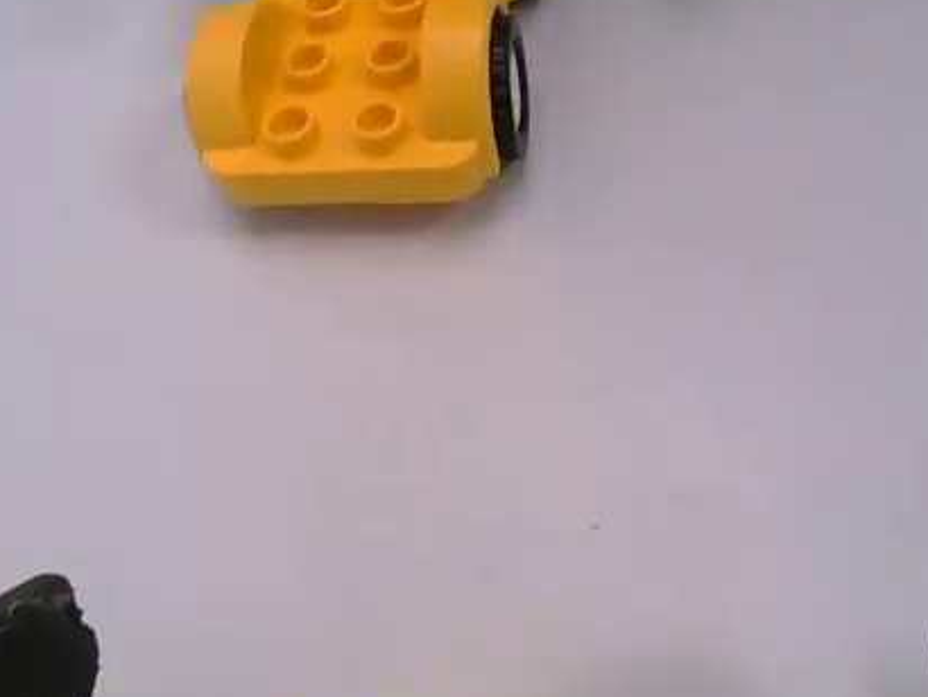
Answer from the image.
Distance from the fingertips to the yellow car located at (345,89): 10.5 cm.
